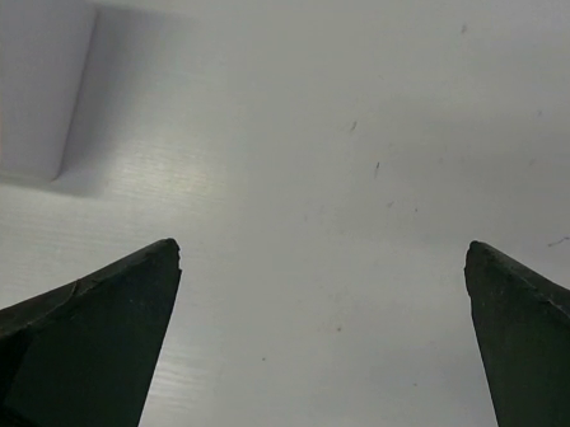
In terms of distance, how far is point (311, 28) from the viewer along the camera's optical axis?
38.4 centimetres

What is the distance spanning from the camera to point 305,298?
37.1 cm

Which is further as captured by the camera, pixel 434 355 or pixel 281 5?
pixel 281 5

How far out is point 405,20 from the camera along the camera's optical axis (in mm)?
380

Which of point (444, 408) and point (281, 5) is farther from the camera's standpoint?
point (281, 5)

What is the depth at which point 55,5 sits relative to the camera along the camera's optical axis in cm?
33.6

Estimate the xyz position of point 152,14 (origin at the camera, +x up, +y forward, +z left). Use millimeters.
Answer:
(154, 391, 102)

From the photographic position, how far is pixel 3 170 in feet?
1.061

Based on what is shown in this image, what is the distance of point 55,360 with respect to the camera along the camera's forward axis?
91 mm

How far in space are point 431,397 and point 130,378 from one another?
295mm

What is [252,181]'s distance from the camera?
379 mm

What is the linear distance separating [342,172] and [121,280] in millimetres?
274

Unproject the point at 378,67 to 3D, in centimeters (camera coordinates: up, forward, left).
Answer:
(11.3, 37.9, -7.3)

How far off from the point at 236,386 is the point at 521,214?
0.248 m

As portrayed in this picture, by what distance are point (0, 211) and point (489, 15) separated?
0.401 m

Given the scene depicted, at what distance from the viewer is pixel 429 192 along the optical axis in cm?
37.0

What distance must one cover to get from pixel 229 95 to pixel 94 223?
0.449ft

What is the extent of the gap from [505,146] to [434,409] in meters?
0.205

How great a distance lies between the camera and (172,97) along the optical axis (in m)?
0.386

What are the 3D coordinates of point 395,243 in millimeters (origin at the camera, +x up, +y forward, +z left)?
(-22, 370, -83)
